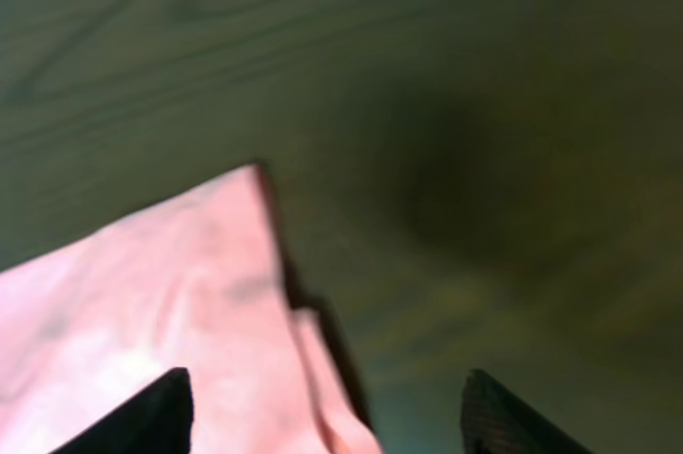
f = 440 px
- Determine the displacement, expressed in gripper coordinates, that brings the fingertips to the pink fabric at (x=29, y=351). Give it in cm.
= left by 18.4 / down by 10.2 / forward by 14.4
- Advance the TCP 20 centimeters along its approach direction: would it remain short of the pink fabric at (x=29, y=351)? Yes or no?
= No
